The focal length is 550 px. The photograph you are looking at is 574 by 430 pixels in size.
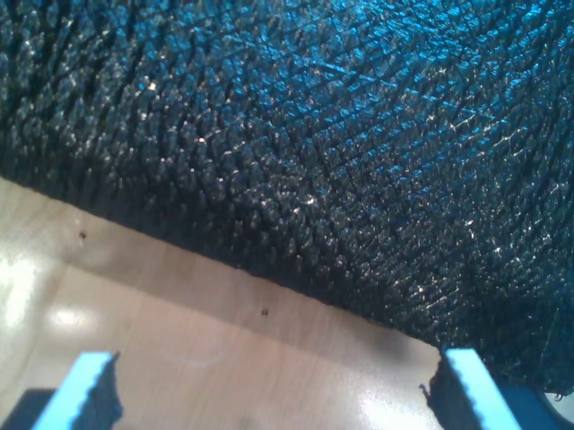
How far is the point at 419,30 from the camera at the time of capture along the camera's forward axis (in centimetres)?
26.2

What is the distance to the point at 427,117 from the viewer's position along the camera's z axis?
0.258 m

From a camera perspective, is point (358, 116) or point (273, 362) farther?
point (273, 362)

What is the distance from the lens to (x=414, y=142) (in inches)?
10.01

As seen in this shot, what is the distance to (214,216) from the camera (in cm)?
22.6

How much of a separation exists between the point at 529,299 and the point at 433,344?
0.175 feet

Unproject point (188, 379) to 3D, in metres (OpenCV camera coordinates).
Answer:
(-0.057, 0.092, 0.316)

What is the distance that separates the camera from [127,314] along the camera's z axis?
1.003ft

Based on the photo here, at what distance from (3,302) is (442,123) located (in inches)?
9.44

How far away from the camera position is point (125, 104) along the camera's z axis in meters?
0.215

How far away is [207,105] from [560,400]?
1.027 ft

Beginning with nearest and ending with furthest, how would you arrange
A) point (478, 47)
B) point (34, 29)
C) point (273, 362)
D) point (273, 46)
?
point (34, 29)
point (273, 46)
point (478, 47)
point (273, 362)

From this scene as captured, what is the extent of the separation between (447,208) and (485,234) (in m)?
0.024

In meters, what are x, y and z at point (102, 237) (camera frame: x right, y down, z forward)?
(-0.102, 0.010, 0.302)

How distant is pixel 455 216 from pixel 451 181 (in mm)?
17

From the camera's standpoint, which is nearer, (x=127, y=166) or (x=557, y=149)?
(x=127, y=166)

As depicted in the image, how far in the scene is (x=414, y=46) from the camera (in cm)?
26.0

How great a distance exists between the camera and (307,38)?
0.790ft

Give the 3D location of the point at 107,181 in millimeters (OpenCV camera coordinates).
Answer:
(-71, -15, 216)

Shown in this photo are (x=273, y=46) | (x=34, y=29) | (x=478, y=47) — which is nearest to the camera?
(x=34, y=29)

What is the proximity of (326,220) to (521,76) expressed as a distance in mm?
133

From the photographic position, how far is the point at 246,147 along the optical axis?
0.228 meters

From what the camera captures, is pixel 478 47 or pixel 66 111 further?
pixel 478 47
